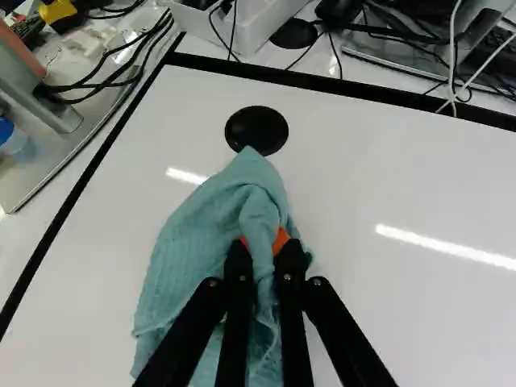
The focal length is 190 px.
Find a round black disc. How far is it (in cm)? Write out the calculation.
Location: (256, 126)
Edges: (226, 125), (287, 134)
Size in the image = √((287 - 226)² + (134 - 125)²) = 62 px
Actual size ≈ 8.8 cm
Depth = focal length × actual size / size in the image = 190 × 8.8 / 62 = 27.0 cm
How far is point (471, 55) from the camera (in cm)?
27.4
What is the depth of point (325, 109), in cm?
28.3
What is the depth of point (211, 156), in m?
0.258
